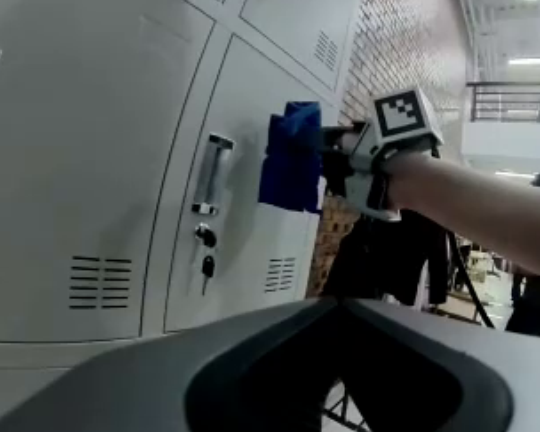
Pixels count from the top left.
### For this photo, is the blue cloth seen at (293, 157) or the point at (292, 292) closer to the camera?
blue cloth seen at (293, 157)

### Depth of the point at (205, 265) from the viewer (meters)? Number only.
0.356

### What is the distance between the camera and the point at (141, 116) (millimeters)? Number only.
287

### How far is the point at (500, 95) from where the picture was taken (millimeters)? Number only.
3518

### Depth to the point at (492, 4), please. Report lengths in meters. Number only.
2.625

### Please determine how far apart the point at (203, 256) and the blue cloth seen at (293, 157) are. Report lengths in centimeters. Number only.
18.6

